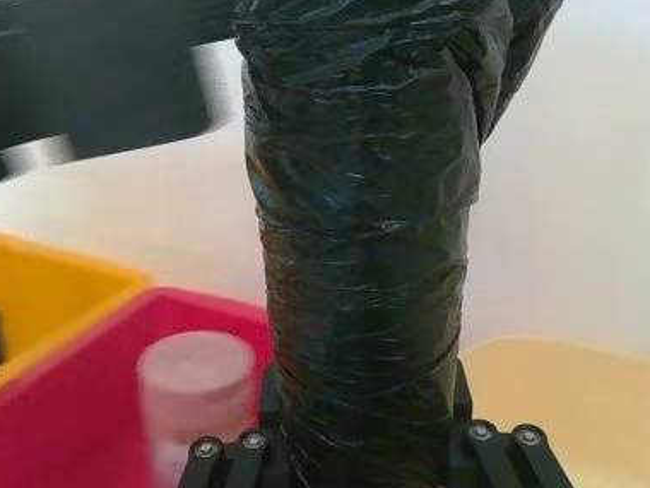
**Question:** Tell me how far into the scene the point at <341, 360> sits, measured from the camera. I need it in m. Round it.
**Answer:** 0.13 m

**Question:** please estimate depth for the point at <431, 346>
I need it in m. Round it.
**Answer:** 0.13 m

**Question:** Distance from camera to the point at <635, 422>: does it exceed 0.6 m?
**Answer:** no

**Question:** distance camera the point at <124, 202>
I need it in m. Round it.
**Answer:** 0.49 m

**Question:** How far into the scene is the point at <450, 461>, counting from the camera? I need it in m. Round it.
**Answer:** 0.15 m

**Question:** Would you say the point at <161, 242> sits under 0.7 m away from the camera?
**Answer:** yes

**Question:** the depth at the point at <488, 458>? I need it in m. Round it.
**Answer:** 0.14 m

